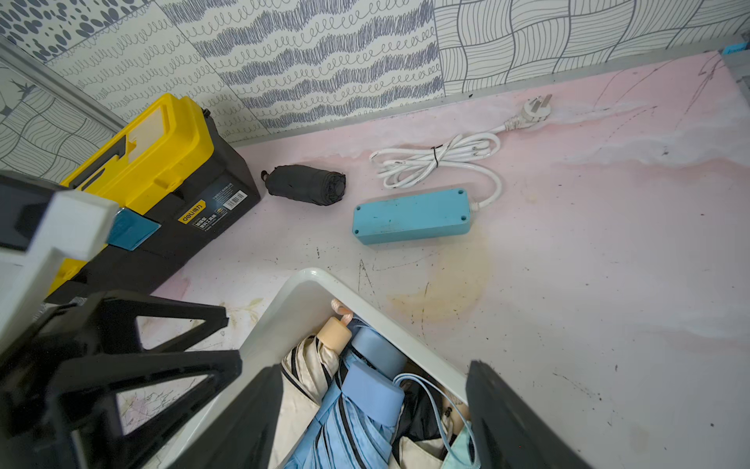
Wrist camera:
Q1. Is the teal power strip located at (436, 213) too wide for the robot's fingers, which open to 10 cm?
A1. no

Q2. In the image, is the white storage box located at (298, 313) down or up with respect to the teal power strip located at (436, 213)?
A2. down

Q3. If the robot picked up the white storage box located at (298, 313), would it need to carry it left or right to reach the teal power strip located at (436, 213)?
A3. right

